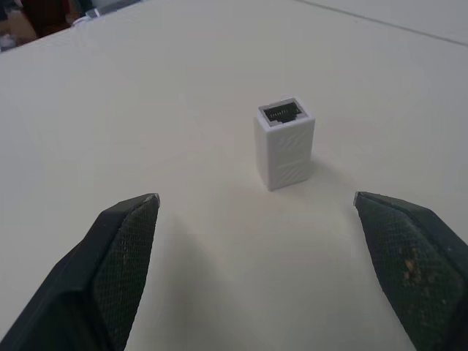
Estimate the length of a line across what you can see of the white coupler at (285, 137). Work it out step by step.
Actual size ≈ 3.8 cm
Edges: (281, 100), (290, 184)
Size in pixels = √((290 - 281)² + (184 - 100)²) = 84 px
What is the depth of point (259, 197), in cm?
13.2
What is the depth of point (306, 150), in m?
0.121
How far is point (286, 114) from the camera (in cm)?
11.6
